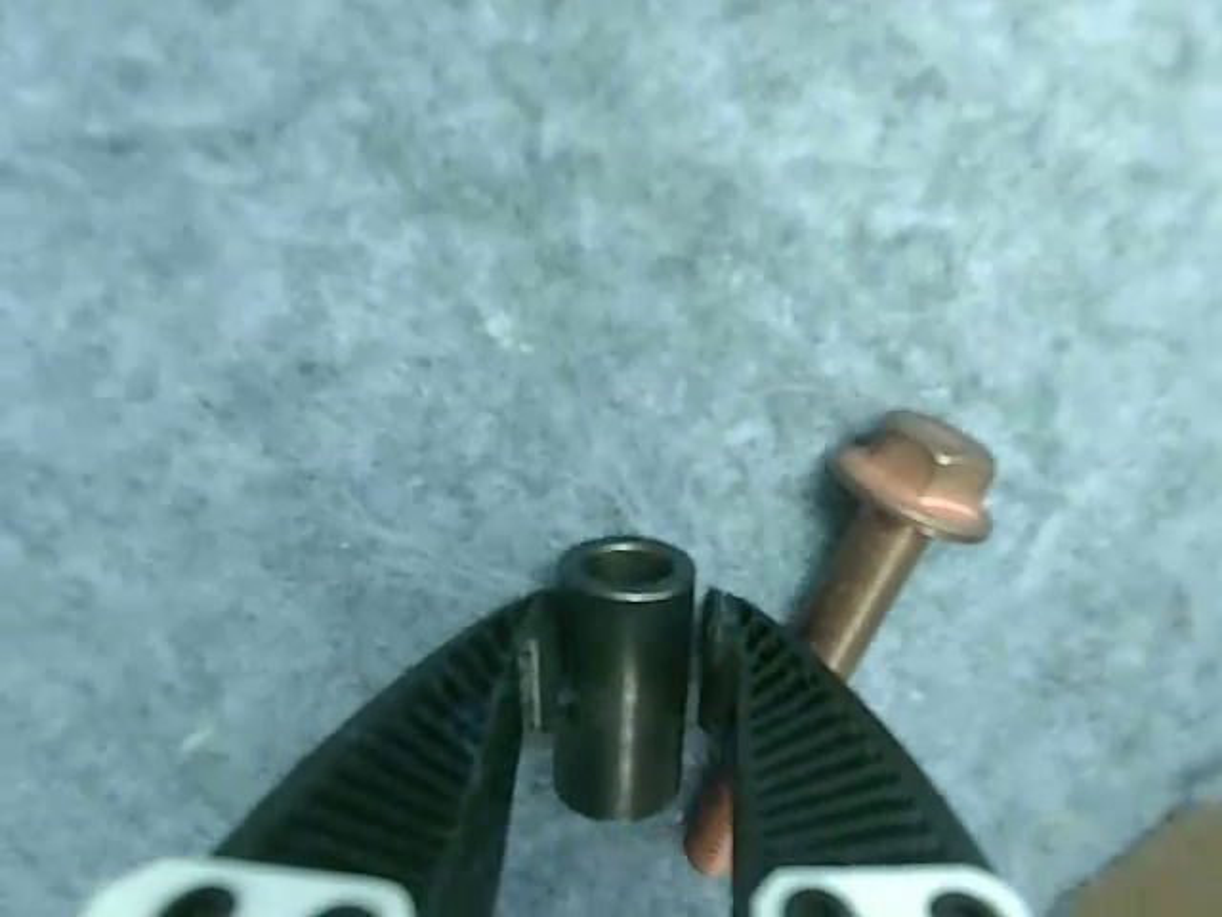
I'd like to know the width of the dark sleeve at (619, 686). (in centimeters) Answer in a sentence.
For the dark sleeve at (619, 686), the width is 1.7 centimeters.
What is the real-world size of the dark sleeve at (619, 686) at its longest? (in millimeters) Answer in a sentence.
The actual length of the dark sleeve at (619, 686) is close to 38 millimeters.
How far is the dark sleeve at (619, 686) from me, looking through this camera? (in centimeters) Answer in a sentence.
The camera sees the dark sleeve at (619, 686) at a depth of 10.7 centimeters.
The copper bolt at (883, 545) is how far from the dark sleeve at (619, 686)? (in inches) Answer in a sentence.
As the crow flies, the dark sleeve at (619, 686) to the copper bolt at (883, 545) is 1.5 inches.
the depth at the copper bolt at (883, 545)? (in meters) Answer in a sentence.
The copper bolt at (883, 545) appears at a camera distance of 0.106 meters.
